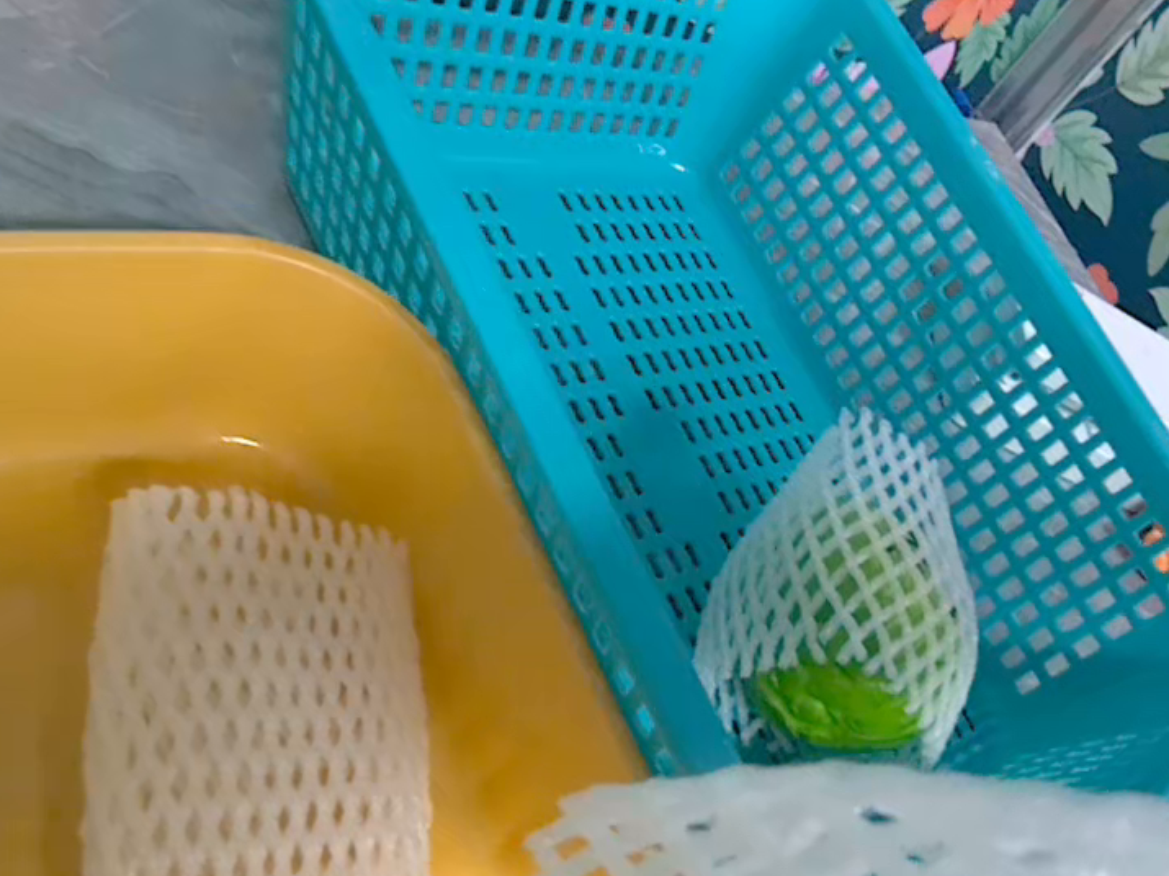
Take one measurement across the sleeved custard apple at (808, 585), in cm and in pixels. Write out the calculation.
Actual size ~ 7.6 cm
Endpoints: (715, 584), (970, 589)
Size in pixels = sqrt((970 - 715)**2 + (589 - 584)**2) = 255 px
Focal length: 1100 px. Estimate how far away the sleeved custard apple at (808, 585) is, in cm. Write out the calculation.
Depth = focal length * actual size / size in pixels = 1100 * 7.6 / 255 = 32.8 cm
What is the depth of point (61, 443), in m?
0.281
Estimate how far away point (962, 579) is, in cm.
33.6
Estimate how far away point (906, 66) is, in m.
0.435
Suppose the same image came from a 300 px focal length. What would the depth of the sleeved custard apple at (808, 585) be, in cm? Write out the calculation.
Depth = focal length * actual size / size in pixels = 300 * 7.6 / 255 = 8.9 cm
